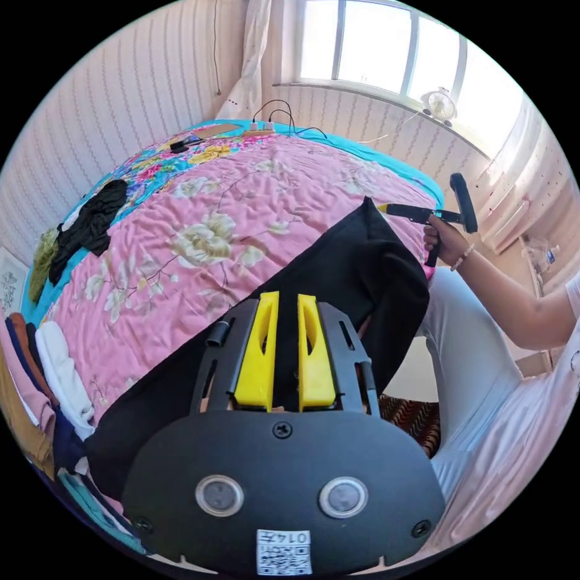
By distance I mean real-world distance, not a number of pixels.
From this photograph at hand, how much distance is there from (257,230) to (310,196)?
21.5 centimetres

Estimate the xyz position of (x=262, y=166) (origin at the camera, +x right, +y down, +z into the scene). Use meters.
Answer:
(-0.109, -0.484, 0.581)

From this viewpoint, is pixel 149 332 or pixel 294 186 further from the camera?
pixel 294 186

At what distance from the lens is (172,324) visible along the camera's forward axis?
0.310 m

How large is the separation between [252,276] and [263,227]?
0.484 ft

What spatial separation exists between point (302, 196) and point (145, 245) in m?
0.494

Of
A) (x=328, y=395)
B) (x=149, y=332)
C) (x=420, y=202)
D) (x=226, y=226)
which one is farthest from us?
(x=420, y=202)

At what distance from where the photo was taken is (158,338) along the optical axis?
0.955ft

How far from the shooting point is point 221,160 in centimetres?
63.7

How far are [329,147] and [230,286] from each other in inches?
35.35

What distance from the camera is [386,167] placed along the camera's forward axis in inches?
26.51

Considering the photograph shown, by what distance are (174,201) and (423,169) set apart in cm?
185.5

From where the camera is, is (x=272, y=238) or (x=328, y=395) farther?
(x=272, y=238)

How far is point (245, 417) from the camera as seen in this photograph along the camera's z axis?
1.89 inches

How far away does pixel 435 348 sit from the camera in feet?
1.165

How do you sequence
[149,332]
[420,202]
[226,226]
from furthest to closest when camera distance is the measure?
[420,202]
[226,226]
[149,332]

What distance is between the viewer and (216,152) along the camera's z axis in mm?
696

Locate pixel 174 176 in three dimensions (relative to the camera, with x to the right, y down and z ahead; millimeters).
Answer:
(-525, -518, 588)

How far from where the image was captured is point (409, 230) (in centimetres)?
45.2

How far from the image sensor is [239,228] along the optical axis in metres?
0.421

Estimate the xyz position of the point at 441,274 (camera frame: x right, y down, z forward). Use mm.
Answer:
(444, -48, 397)

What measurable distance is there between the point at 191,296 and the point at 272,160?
2.077 feet

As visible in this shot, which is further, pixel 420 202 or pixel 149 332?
pixel 420 202
